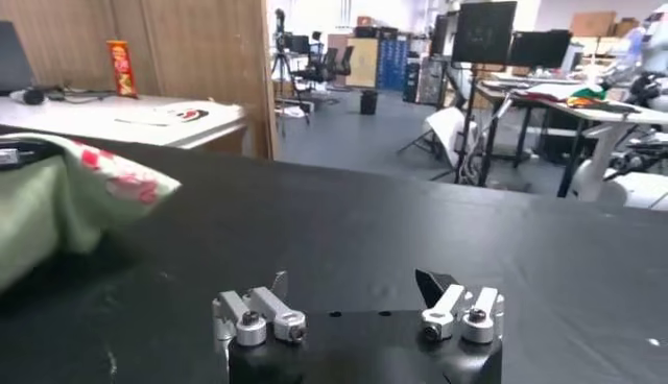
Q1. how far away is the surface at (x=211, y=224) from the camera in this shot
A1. 0.46 m

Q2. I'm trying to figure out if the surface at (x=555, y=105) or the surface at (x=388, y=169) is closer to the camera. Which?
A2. The surface at (x=555, y=105)

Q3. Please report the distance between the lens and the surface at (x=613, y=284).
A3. 0.37 m

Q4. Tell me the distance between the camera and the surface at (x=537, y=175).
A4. 3.00 m

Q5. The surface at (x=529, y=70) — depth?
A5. 3.68 m

